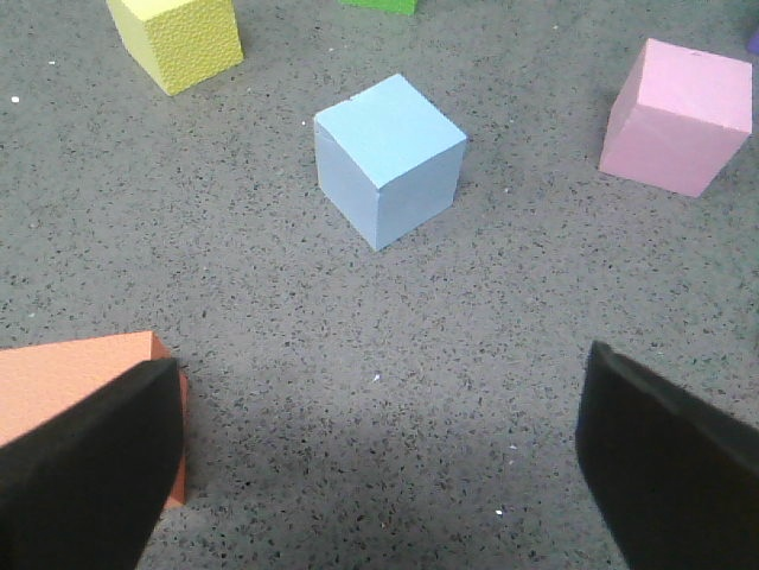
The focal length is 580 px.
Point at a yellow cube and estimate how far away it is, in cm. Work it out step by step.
Pixel: (183, 40)
Endpoints: (126, 47), (240, 47)
Apparent span = 240 - 126 = 114 px
Real span ~ 7.7 cm
Depth = focal length * real span / apparent span = 580 * 7.7 / 114 = 39.2 cm
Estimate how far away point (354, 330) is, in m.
0.31
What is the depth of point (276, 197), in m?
0.36
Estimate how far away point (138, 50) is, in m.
0.39
